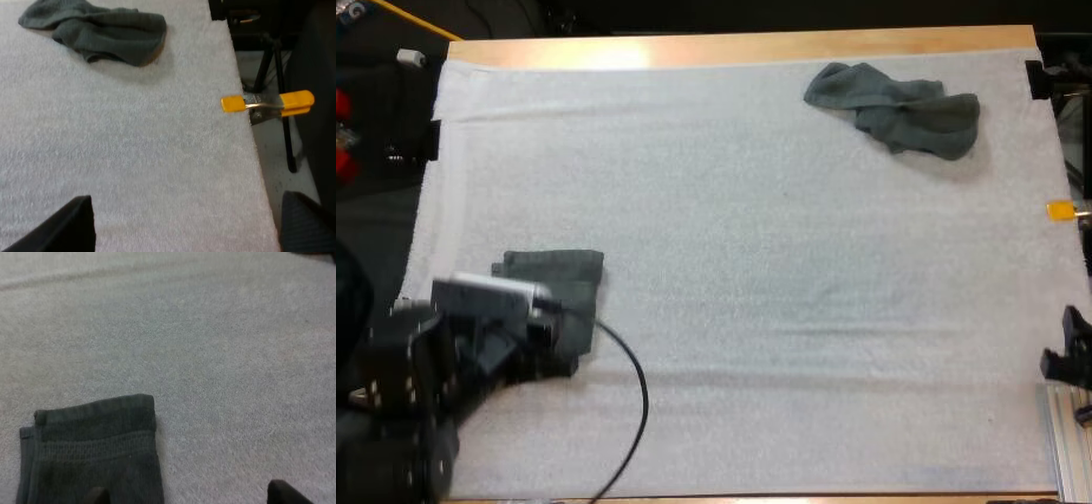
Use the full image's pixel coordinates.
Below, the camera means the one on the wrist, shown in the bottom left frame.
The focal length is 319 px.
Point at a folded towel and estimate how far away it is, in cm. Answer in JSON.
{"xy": [95, 451], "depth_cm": 28.3}
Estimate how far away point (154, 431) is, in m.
0.296
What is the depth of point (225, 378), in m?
0.335
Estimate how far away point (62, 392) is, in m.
0.313
